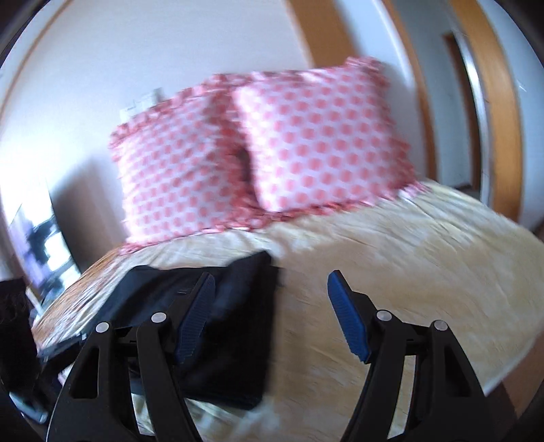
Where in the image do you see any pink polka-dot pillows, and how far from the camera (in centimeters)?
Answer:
(265, 150), 48.4 cm
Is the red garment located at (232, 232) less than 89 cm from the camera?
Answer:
I can't spot any red garment.
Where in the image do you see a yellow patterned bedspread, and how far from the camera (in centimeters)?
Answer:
(425, 265), 22.8 cm
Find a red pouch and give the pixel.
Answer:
I can't see the red pouch here.
